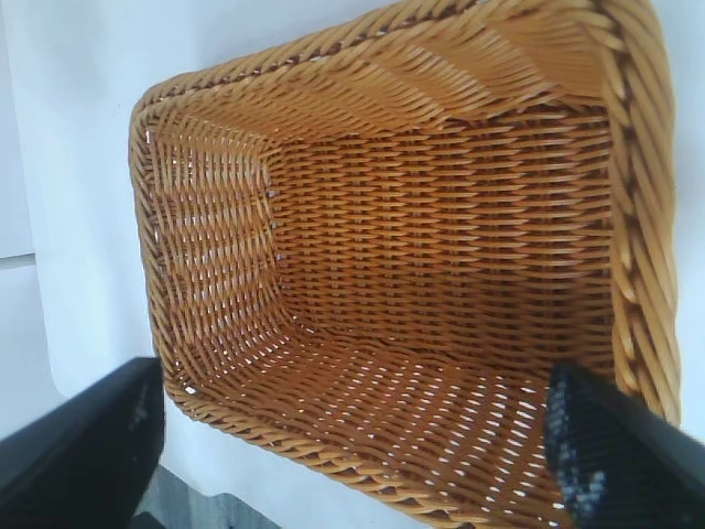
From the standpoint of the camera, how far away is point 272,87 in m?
0.250

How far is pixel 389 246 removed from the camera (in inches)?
12.18

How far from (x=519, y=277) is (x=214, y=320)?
0.194 meters

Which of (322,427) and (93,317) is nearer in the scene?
(322,427)

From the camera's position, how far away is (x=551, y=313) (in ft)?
0.837

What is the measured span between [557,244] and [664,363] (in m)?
0.108

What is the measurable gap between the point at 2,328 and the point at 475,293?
687 millimetres

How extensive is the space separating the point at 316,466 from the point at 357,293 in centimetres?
10.5

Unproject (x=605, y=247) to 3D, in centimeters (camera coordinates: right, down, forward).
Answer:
(10.4, -0.2, 23.8)

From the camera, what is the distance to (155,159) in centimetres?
32.8

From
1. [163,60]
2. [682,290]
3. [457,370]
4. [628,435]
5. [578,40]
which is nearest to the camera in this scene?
[628,435]

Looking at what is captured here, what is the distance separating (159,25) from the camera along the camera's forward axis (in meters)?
0.434

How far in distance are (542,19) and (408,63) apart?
2.33 inches

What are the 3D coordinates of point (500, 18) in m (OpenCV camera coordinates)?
(0.043, -0.070, 0.171)

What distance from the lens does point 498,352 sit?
0.276 metres

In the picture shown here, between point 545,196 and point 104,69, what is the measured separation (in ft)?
1.369

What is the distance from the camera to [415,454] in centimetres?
24.4

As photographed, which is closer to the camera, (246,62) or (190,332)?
(246,62)

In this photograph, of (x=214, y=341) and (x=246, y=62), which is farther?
(x=214, y=341)

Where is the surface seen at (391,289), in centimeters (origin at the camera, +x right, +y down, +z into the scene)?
(2.0, 2.1, 31.4)

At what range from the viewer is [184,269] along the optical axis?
0.344 metres

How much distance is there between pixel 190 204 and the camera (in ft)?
1.129

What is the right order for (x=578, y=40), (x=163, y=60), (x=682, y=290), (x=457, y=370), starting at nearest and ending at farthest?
(x=578, y=40)
(x=682, y=290)
(x=457, y=370)
(x=163, y=60)
